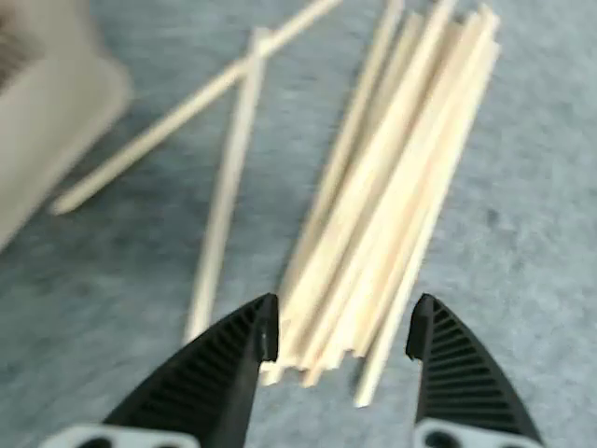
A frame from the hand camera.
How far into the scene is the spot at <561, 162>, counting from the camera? About 8.4in.
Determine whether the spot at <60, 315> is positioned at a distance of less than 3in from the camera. No.
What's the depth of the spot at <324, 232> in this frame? Around 7.3in.
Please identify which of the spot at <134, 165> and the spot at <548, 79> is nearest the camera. The spot at <134, 165>, it seems.
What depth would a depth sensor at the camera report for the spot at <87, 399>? About 6.3in.
